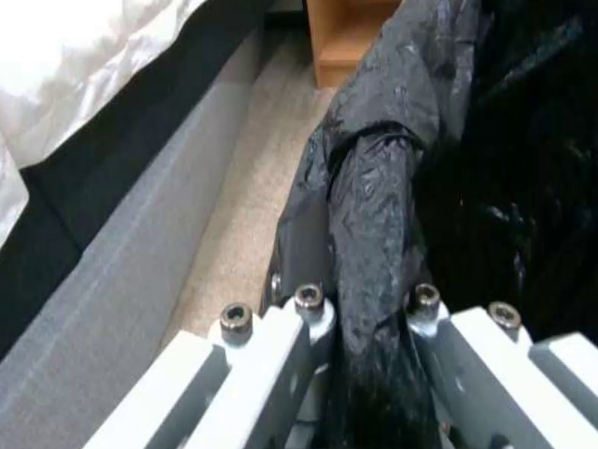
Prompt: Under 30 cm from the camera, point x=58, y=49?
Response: no

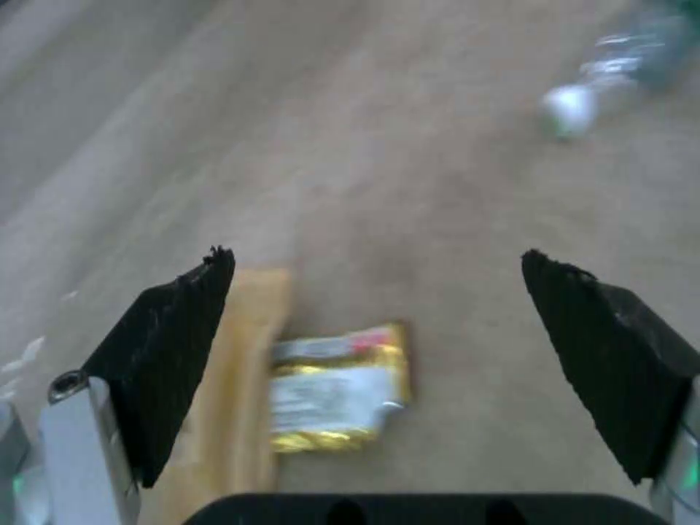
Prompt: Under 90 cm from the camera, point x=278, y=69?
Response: yes

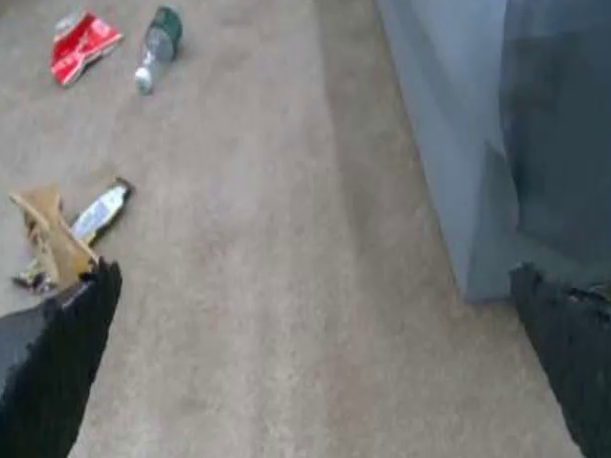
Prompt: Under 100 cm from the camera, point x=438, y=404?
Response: yes

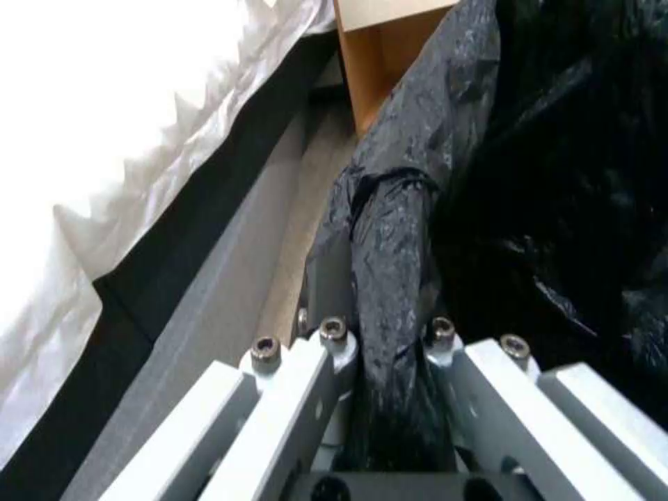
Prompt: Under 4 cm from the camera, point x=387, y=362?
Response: no

